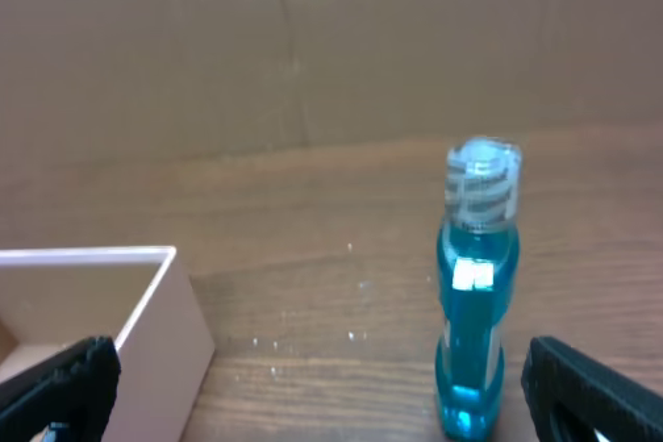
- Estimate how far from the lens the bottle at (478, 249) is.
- 19.8 centimetres
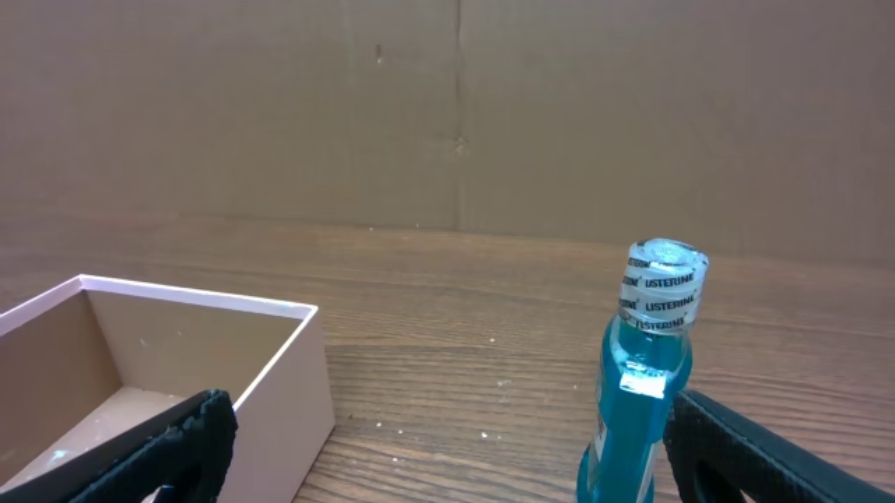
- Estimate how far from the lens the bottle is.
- 19.6 centimetres
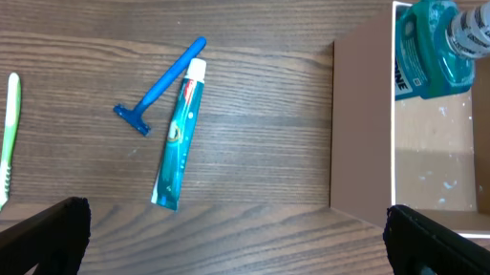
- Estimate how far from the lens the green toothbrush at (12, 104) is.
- 28.3 centimetres
